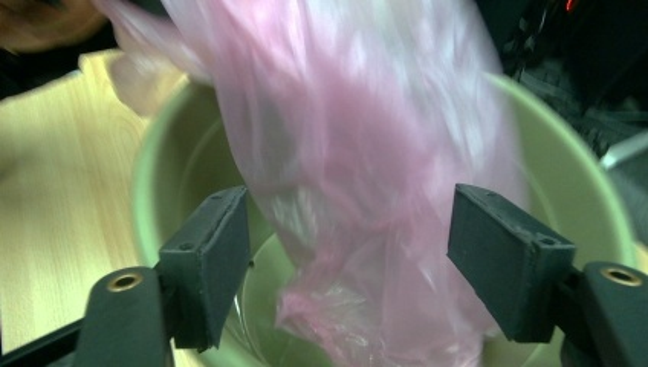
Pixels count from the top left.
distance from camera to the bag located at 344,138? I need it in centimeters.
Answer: Estimated at 13.8 cm.
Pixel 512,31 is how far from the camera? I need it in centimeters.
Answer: Looks like 146.3 cm.
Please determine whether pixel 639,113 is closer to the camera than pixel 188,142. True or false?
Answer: false
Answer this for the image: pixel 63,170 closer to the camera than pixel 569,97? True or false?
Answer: true
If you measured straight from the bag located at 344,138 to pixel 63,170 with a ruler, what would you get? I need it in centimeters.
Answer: That's roughly 36.2 cm.
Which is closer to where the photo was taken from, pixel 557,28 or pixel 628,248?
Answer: Going with pixel 628,248.
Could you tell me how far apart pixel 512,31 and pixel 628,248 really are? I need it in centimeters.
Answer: About 166.2 cm.
